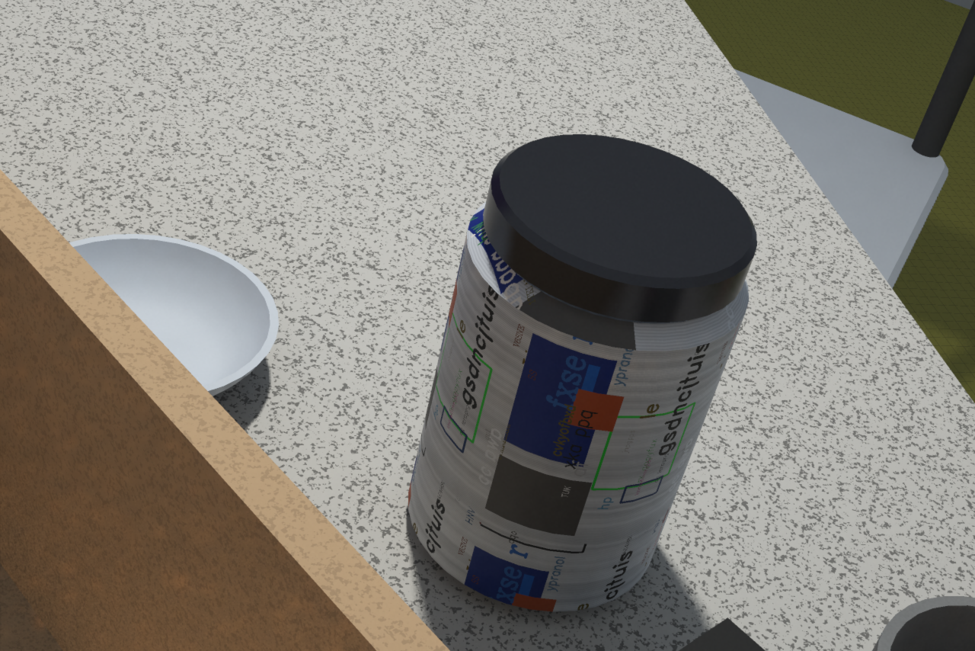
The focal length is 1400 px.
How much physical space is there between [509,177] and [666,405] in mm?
76

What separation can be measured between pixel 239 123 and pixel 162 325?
0.16 m

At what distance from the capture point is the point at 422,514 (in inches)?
17.08

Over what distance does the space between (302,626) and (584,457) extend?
134 millimetres

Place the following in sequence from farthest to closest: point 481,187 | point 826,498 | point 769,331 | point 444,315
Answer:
point 481,187, point 769,331, point 444,315, point 826,498

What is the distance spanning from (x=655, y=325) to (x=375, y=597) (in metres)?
0.13

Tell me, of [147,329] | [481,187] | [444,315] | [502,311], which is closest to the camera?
[147,329]

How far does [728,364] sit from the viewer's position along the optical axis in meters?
0.56

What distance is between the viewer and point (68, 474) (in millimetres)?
341

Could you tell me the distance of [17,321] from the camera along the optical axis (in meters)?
0.34

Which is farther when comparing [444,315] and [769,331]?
[769,331]

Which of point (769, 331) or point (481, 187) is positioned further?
point (481, 187)

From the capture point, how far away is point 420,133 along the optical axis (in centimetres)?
65.8

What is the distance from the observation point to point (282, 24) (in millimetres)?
720

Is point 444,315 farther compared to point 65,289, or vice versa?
point 444,315

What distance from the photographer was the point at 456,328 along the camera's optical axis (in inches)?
15.64

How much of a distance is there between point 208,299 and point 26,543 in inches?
5.87

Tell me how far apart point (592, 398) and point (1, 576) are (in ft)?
0.57

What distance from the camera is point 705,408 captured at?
0.40 m

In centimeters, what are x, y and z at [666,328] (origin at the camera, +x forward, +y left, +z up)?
(36.8, -4.7, -0.1)

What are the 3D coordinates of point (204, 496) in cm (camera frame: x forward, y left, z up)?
(28.8, 5.8, -3.5)

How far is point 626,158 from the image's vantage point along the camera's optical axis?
0.41m

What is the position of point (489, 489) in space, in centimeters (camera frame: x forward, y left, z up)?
(40.3, -0.1, -4.7)
